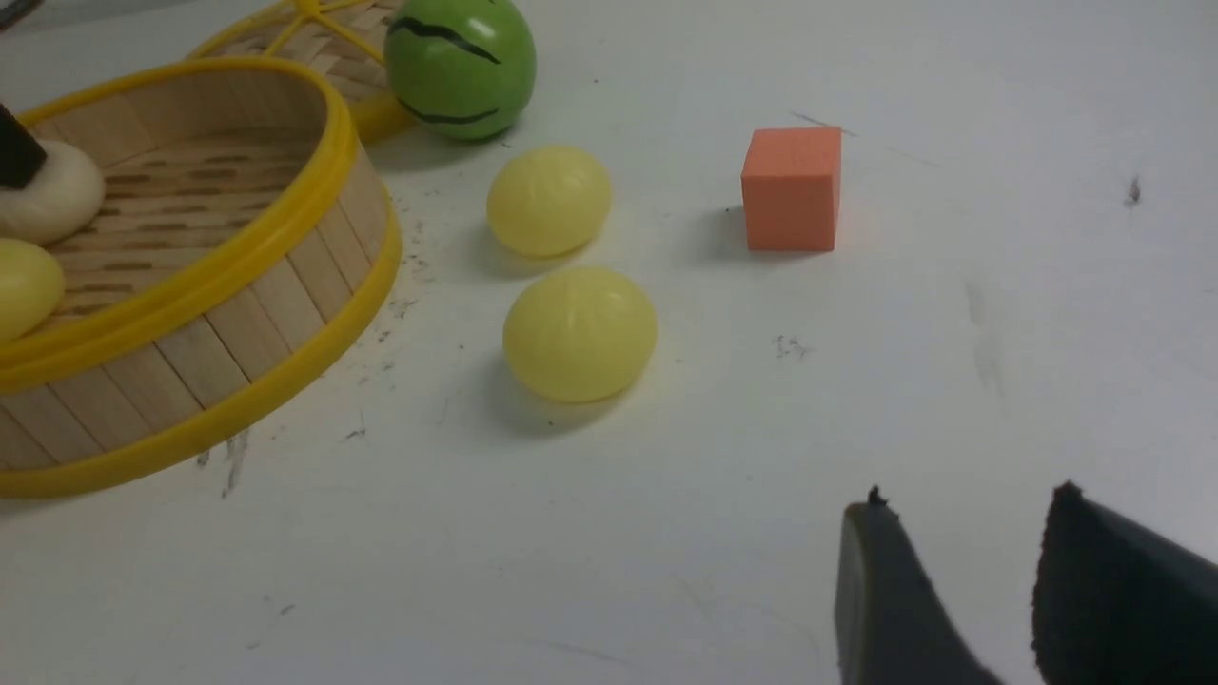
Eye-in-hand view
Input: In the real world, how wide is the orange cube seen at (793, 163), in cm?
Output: approximately 3.5cm
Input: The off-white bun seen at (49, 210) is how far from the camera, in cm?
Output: approximately 39.2cm
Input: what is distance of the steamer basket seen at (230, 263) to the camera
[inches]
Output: approximately 11.8in
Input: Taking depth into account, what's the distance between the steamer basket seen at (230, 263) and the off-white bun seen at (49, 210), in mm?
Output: approximately 160mm
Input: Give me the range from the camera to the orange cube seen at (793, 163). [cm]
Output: approximately 32.1cm
